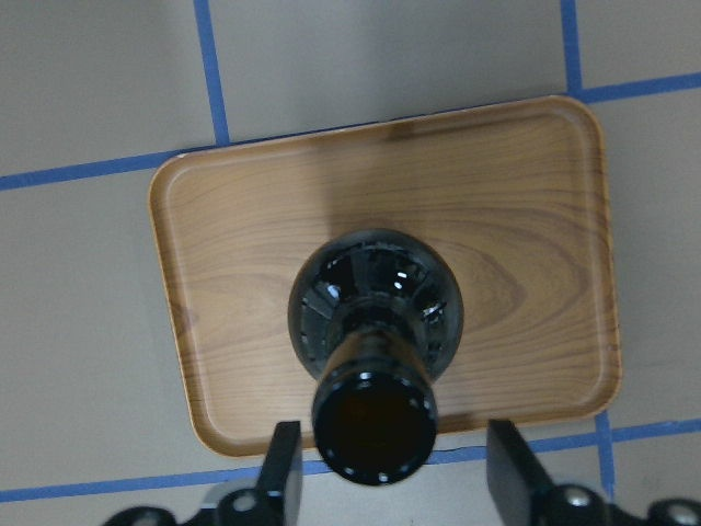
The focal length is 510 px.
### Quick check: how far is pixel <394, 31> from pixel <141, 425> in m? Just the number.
0.342

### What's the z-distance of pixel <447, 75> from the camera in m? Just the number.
0.342

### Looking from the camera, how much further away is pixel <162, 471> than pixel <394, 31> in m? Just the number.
0.051

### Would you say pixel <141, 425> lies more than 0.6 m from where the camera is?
no

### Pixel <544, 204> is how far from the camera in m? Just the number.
0.347

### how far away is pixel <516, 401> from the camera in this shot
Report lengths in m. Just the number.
0.366

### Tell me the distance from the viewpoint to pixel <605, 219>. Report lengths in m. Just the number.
0.347

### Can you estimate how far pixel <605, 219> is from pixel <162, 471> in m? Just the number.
0.376

